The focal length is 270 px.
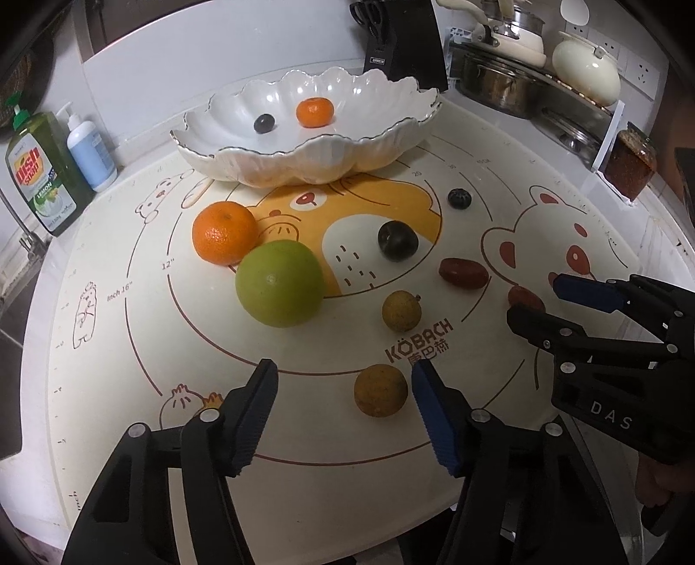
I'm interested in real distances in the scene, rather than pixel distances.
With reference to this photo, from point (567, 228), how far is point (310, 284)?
26.8 cm

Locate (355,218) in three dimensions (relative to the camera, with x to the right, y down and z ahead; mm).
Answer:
(8, -60, 203)

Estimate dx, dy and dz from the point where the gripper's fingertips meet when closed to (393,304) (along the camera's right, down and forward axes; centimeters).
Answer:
(2.7, -3.0, 1.2)

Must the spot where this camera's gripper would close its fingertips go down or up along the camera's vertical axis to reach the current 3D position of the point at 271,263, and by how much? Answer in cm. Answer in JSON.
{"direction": "up", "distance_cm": 5.1}

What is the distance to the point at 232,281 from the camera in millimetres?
176

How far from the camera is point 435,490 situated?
10.4 cm

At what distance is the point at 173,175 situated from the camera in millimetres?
269

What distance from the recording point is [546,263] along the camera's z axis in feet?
0.581

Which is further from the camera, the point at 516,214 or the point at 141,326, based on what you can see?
the point at 516,214

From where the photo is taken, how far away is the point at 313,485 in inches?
4.29

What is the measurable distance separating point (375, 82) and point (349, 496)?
1.391ft

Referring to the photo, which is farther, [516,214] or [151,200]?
[151,200]

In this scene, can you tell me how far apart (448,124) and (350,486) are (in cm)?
42.9

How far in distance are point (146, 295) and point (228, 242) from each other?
9.4 centimetres

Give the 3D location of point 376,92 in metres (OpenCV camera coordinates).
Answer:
(0.043, -0.268, 0.278)

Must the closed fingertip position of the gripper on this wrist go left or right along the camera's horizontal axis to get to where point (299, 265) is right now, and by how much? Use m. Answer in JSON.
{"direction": "left", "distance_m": 0.022}

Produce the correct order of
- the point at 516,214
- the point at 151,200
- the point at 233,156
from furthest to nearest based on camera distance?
the point at 151,200
the point at 516,214
the point at 233,156

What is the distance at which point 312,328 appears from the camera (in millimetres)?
156

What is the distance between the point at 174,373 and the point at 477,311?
0.199 m

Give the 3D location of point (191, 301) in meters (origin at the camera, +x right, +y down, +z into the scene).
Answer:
(-0.108, 0.005, 0.168)

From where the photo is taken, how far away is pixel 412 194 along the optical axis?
219 mm

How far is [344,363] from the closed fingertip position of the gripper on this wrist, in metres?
0.014

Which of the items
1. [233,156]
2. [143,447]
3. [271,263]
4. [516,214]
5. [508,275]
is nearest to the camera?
[143,447]

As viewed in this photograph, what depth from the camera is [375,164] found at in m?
0.194

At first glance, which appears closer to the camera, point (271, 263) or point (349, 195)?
point (271, 263)

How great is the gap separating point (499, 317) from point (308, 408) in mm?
131

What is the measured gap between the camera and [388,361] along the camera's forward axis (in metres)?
0.144
